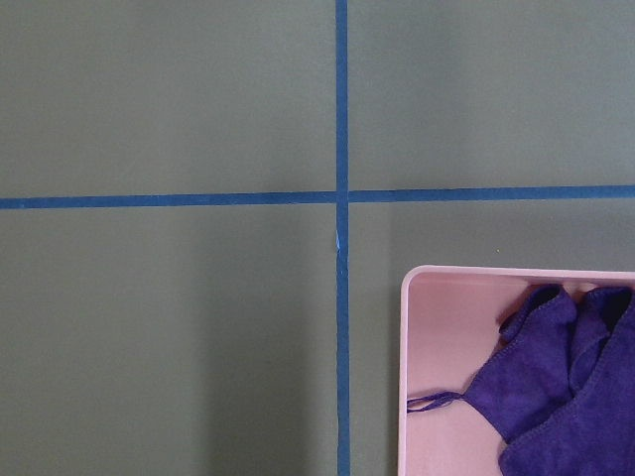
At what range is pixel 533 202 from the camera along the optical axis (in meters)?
0.38

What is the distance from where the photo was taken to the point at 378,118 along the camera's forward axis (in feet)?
1.29

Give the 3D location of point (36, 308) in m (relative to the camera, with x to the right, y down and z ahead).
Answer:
(-0.253, 0.065, 0.410)

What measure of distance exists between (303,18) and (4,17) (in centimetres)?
28.7

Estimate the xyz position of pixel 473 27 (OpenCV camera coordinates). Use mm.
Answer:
(132, -178, 390)

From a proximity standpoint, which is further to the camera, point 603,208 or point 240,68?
point 240,68

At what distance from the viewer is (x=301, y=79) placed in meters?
0.40

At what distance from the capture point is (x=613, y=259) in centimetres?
36.7

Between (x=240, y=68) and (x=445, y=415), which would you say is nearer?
(x=445, y=415)

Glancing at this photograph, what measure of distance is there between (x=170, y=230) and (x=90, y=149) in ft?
0.35

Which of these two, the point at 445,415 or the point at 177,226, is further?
the point at 177,226

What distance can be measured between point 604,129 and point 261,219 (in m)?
0.29

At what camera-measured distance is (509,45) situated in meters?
0.39

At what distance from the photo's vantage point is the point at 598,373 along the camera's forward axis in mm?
330

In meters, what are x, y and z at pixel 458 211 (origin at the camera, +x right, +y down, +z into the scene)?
(0.116, -0.021, 0.381)

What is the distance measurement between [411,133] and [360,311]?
15.7 centimetres

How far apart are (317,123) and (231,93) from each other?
0.269 feet

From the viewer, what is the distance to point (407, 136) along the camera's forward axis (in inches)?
15.32

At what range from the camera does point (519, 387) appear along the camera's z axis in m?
0.36

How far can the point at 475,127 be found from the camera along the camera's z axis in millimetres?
384

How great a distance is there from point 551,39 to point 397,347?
28.8 cm
